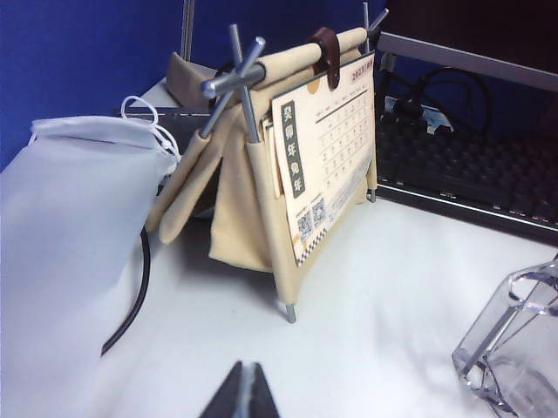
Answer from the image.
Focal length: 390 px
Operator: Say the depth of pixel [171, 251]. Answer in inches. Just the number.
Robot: 11.5
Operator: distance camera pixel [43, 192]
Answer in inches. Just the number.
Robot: 12.1
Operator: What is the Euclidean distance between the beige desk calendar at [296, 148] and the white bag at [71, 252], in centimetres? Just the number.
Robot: 16.7
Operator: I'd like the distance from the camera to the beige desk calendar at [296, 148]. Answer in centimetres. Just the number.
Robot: 24.8
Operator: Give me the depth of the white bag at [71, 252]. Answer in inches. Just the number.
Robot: 10.5
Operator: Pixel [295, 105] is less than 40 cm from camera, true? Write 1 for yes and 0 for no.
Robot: 1
